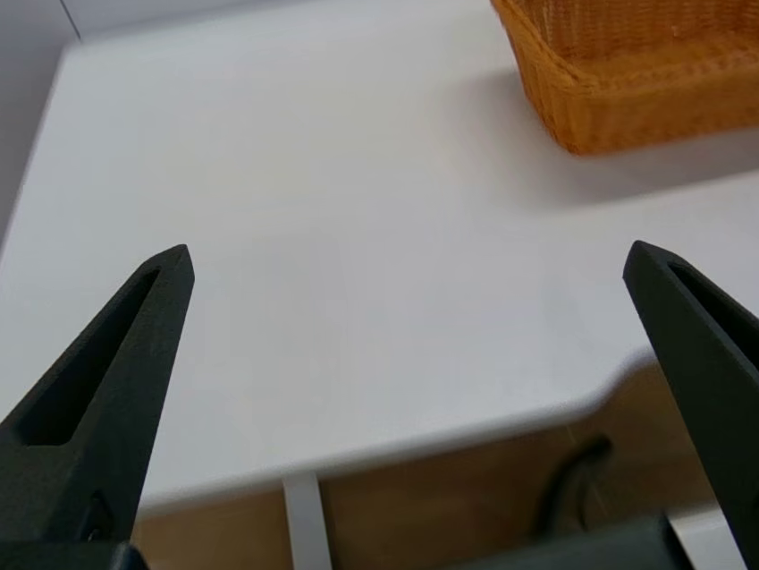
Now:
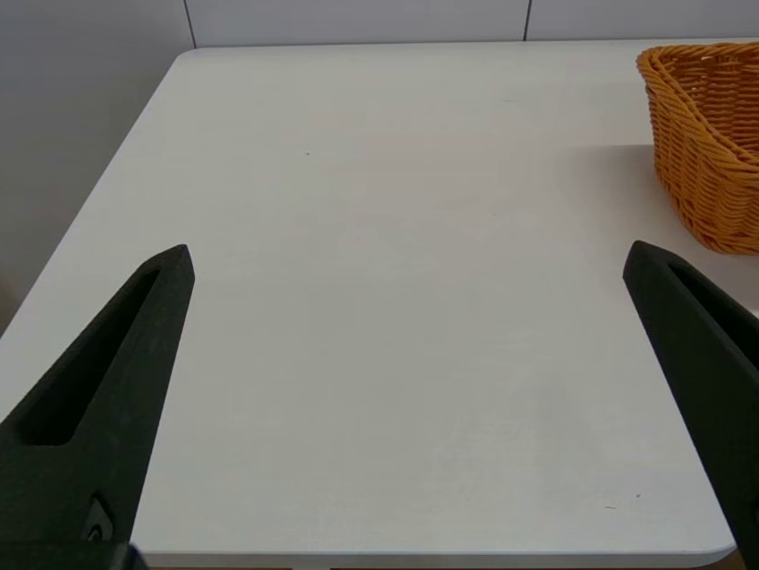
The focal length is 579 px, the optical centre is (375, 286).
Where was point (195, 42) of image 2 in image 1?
[77, 30]
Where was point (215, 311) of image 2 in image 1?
hidden
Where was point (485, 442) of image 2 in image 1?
[403, 356]
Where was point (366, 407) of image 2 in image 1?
[302, 349]
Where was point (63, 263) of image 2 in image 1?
[7, 280]
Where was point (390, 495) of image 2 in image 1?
[333, 413]
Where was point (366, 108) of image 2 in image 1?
[258, 76]
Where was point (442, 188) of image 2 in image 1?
[338, 142]
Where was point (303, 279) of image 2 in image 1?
[229, 251]
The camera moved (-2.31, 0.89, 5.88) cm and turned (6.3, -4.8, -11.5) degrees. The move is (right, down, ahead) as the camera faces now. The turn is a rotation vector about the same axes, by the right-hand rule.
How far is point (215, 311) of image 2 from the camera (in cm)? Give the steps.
Match in image 1: hidden, so can't triangulate
Estimated depth ≈ 37.8 cm
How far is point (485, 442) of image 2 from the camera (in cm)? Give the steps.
Match in image 1: (403, 356)
Lens distortion: small
Corrected for the turn = (403, 356) rotated by (-6.3, 4.8, 11.5) degrees = (431, 431)
Parallax in x = 431 − 485 = -54 px
Pixels from centre = 431 − 375 = 56 px
Depth = (focal length × move right − pixels from centre × move ahead) / parallax = (579 × (-2.31) − 56 × 5.88) / (-54) = (-1337.49 − 329.28) / (-54) = -1666.77 / (-54) = 30.9 cm
